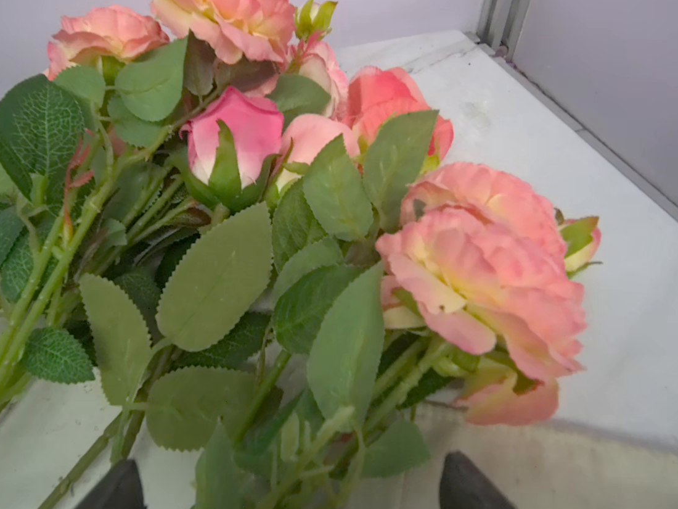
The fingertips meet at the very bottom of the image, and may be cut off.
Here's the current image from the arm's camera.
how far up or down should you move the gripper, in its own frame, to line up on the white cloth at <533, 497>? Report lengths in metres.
down 0.05 m
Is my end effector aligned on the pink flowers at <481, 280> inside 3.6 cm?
no
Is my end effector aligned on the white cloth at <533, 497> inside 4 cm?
no
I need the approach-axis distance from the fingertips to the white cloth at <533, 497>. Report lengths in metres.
0.03 m
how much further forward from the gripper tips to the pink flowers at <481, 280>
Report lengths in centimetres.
5 cm
